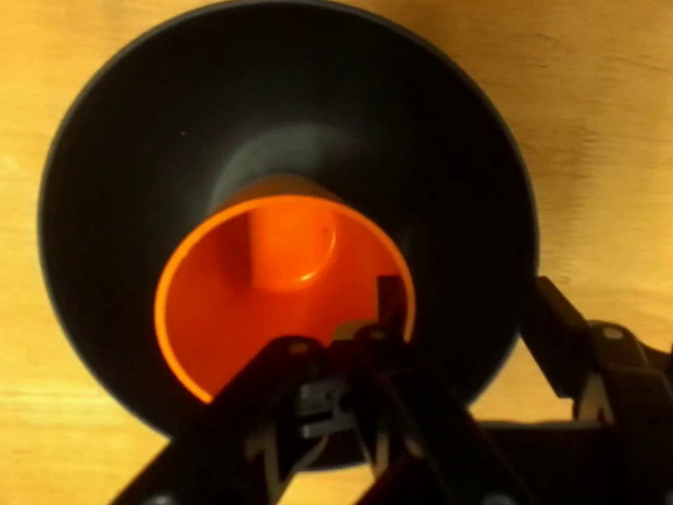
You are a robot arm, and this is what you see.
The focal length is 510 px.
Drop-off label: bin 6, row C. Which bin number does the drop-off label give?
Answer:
The label gives bin 6.
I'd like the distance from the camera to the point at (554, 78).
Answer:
0.216 m or so.
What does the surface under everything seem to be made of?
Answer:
The surface seems to be made of light-coloured wood.
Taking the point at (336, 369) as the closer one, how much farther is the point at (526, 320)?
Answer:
Roughly 0.048 m farther from the camera.
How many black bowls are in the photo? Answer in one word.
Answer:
One
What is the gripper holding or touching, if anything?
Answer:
The gripper appears to have its fingers at the rim of the orange cup.
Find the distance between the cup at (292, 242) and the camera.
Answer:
It's about 0.237 m away.
